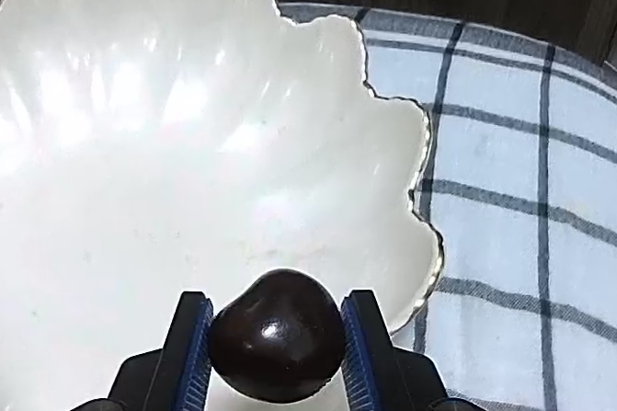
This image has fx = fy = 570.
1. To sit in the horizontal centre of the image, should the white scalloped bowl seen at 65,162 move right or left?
right
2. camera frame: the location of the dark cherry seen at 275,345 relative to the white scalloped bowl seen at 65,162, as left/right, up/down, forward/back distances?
right: 11.0 centimetres; down: 3.3 centimetres; back: 17.8 centimetres
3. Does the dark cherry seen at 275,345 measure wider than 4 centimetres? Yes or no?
no
